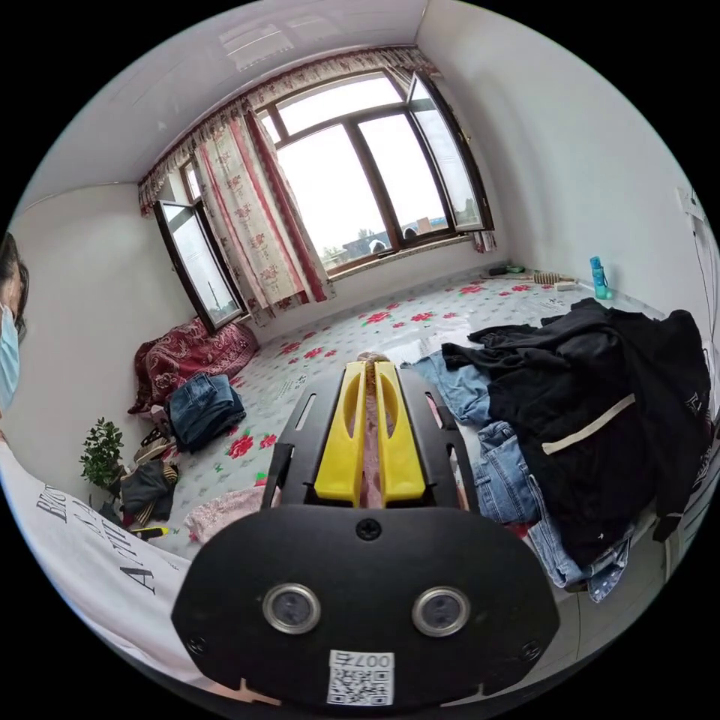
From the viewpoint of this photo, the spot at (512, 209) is 1.125 metres away.
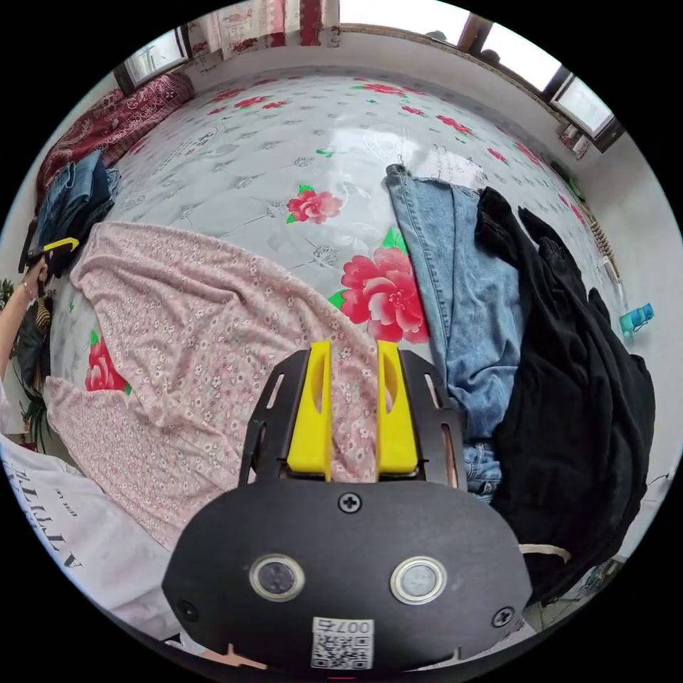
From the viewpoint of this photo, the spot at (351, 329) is 0.222 metres away.
